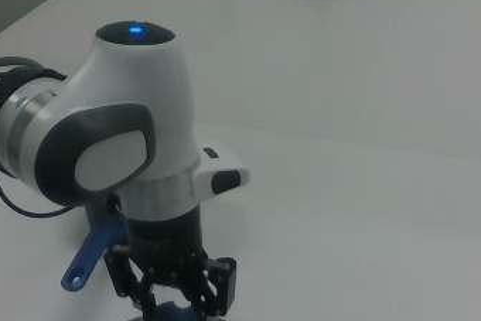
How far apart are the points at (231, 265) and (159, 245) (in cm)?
8.3
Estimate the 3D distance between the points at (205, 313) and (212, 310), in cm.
0.8
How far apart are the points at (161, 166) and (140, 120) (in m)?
0.06
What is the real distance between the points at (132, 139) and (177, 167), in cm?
8.1
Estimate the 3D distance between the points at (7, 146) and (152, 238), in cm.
17.8
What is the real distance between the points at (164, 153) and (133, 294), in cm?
21.4
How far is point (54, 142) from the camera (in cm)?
69.0
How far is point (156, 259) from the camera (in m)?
0.84
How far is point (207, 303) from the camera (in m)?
0.89
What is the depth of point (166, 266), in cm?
87.3
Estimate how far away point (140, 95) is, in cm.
73.1
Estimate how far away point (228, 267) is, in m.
0.86
